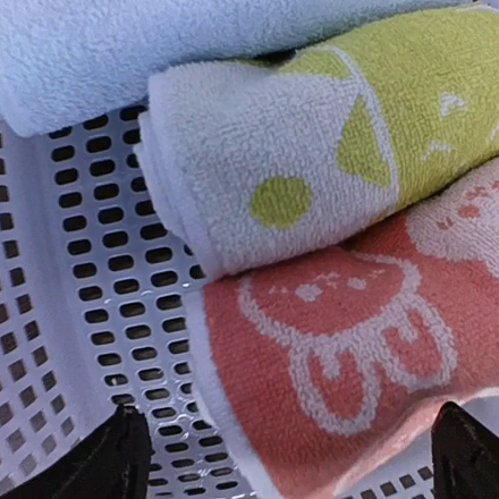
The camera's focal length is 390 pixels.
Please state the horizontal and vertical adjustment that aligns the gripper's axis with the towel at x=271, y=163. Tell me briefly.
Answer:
0.5 cm to the left and 6.3 cm up, roughly.
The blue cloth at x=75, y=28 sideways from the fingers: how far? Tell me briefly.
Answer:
6.1 cm to the left, approximately.
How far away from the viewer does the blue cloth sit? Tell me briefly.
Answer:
About 8.8 cm.
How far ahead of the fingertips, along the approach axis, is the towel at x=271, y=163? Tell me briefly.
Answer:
2.9 cm in the pointing direction.
